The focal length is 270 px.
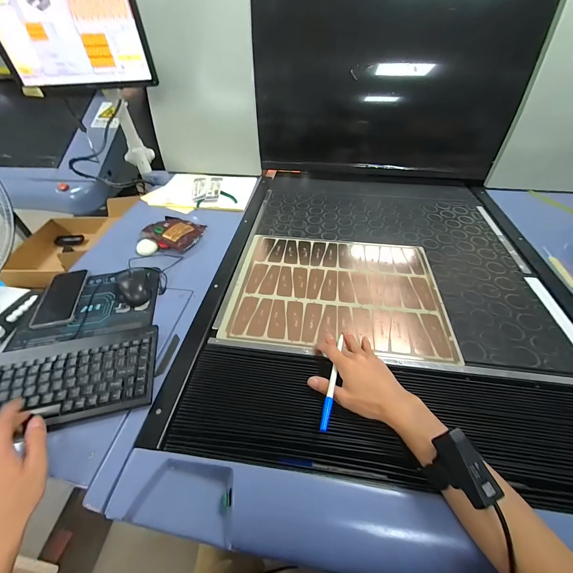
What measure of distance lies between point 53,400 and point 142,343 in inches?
5.51

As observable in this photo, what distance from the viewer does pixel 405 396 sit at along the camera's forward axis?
0.375m

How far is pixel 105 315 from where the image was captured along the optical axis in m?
0.564

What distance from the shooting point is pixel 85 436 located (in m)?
0.396

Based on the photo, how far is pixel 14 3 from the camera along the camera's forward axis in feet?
2.202

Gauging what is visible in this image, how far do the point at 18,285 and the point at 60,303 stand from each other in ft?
2.340

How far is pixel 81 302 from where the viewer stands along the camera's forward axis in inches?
23.03

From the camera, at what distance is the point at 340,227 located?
798 millimetres

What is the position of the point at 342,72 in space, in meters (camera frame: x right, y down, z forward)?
(0.272, -1.037, 1.326)

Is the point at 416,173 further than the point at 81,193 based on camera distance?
No

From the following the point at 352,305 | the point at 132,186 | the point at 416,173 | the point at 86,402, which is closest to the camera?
the point at 86,402

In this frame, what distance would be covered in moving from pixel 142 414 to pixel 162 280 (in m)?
0.308

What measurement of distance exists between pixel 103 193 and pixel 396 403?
173.2cm

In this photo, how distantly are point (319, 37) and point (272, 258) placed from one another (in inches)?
48.95

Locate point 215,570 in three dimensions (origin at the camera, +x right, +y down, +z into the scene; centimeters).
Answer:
(-13.1, 52.6, 50.5)

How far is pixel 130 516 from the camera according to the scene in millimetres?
349

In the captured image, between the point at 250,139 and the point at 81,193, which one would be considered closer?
the point at 250,139

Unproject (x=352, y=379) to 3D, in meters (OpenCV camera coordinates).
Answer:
(0.098, 0.140, 0.409)

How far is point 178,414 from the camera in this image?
419 mm

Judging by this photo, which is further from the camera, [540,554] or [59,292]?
[59,292]

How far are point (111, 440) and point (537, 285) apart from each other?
878 mm

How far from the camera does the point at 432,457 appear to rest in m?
0.332

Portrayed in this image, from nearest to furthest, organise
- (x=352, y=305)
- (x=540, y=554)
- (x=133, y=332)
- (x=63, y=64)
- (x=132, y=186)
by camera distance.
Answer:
(x=540, y=554) → (x=133, y=332) → (x=352, y=305) → (x=63, y=64) → (x=132, y=186)
